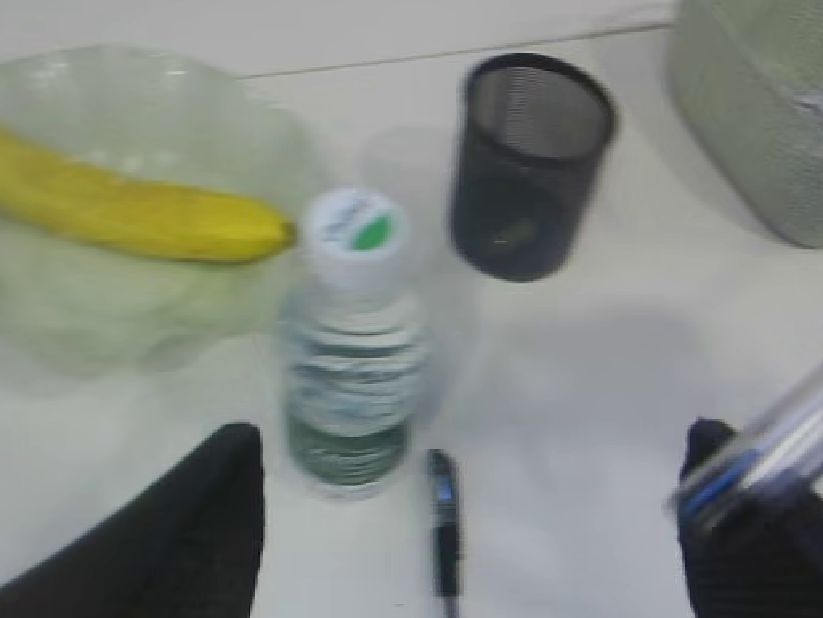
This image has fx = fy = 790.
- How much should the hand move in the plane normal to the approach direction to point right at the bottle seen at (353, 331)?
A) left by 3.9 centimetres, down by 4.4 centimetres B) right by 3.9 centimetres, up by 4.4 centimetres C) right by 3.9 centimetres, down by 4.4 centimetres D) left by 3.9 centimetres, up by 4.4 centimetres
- A)
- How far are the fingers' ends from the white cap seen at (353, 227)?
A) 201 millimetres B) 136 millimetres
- B)
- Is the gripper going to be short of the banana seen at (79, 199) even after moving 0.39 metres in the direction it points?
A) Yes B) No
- B)
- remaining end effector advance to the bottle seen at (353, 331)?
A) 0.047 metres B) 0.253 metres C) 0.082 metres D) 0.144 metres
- D)
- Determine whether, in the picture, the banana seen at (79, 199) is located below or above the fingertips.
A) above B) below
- A)
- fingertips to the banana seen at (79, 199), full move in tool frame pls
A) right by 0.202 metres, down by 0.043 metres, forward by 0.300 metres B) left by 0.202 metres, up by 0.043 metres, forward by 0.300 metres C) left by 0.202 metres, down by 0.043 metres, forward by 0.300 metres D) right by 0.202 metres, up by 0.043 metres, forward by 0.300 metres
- C)
